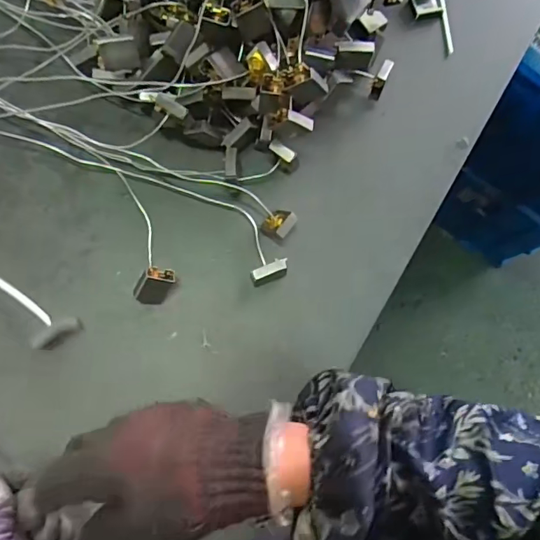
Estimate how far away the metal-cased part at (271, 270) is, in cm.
47.1
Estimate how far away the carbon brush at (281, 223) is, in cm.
47.7
